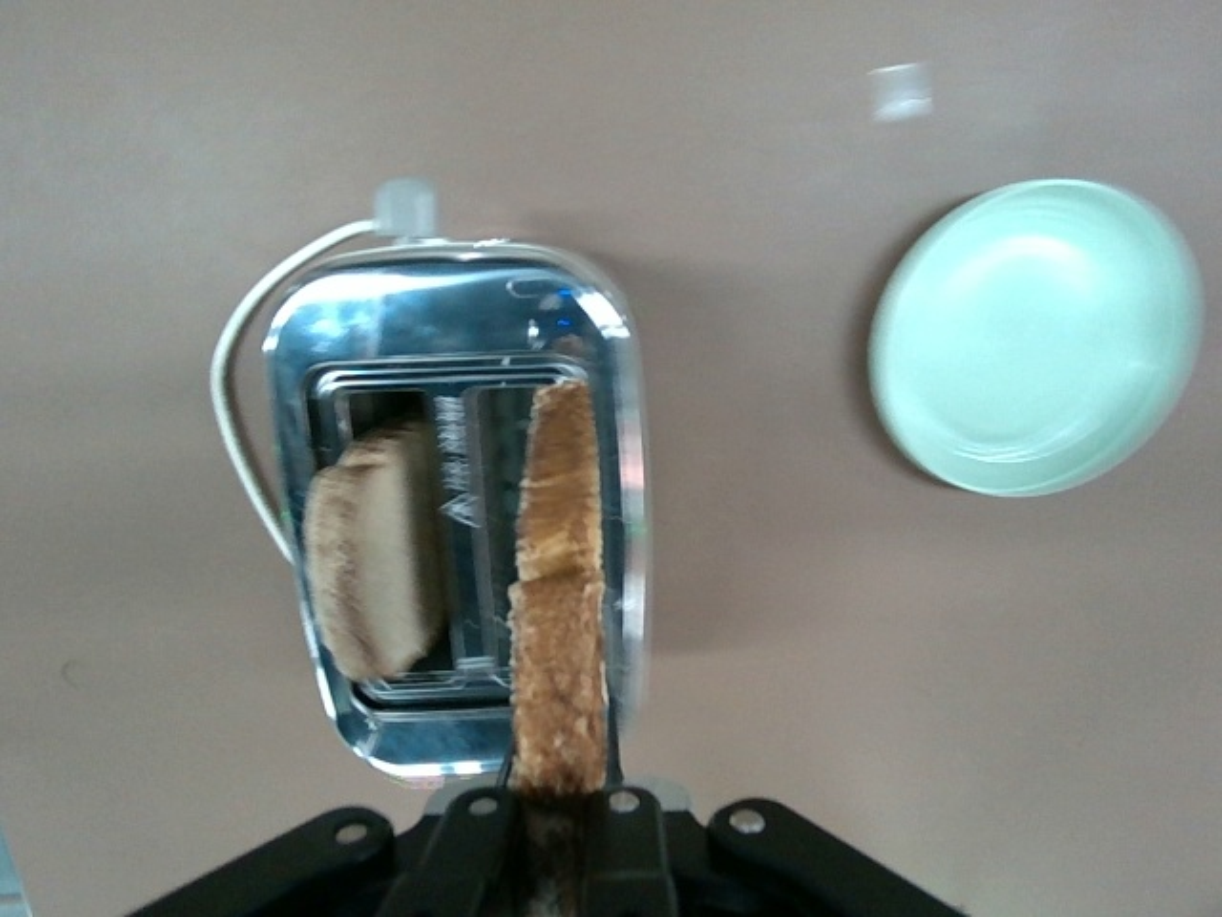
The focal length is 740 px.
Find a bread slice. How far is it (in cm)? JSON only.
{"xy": [371, 549], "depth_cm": 28.6}
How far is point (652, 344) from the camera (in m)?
0.477
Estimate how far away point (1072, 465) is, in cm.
49.5
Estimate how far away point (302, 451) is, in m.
0.302
